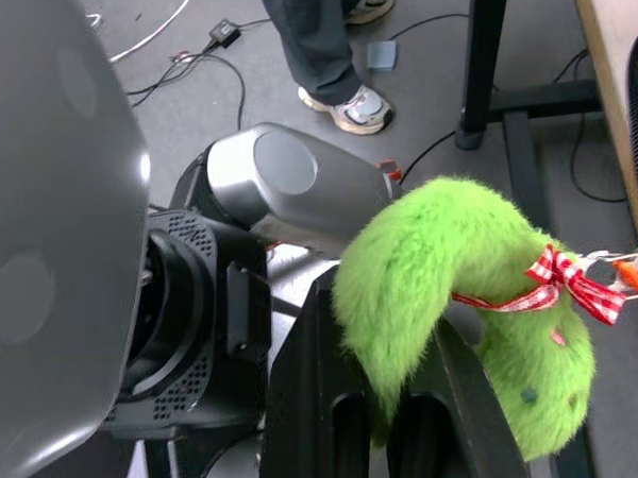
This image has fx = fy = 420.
How distant is the point at 42,363 from the red-and-white checked ribbon at 567,282?
Answer: Somewhere around 11.3 centimeters.
Say whether the red-and-white checked ribbon at 567,282 is located less than 21 centimeters from the camera that shot this.
Answer: yep
What depth would a depth sensor at the camera report for the point at 393,246?
Answer: Looks like 6.4 centimeters.
How far back from the lens is the point at 378,413?
Answer: Approximately 6.3 centimeters.
Can you measure the point at 331,342 to the point at 501,313?
Answer: approx 4.2 centimeters
What is the distance between the camera and the point at 349,273?
Answer: It's roughly 6.8 centimeters from the lens.
Which is the far one, the point at 331,342 or the point at 42,363?
Answer: The point at 42,363 sits farther back.
